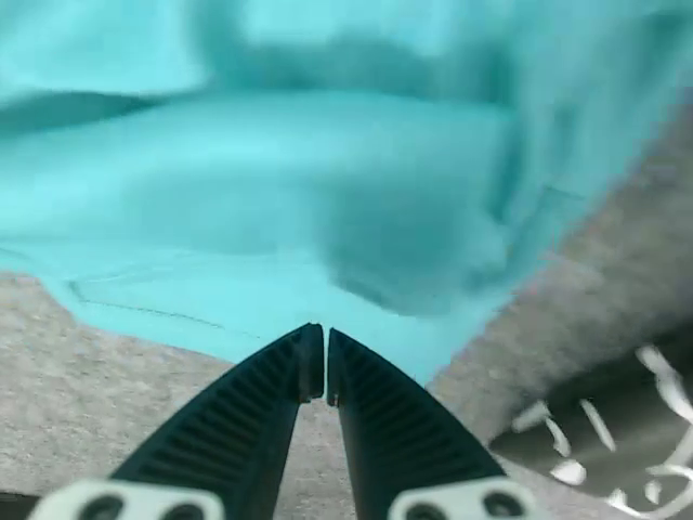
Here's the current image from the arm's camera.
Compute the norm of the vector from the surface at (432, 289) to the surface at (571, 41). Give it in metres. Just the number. 0.068
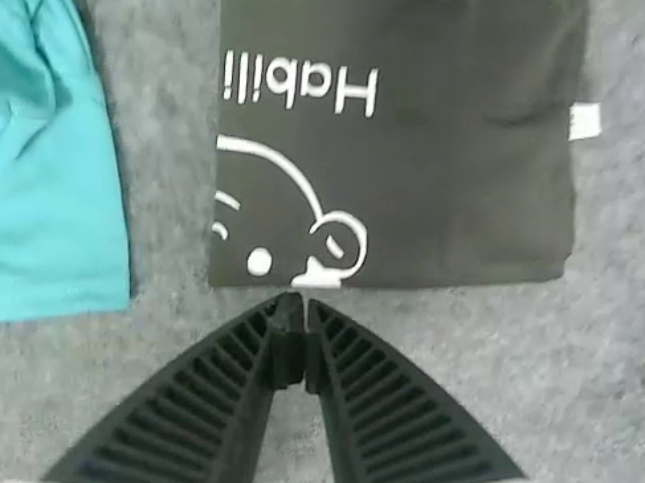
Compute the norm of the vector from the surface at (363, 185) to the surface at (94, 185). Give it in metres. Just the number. 0.118
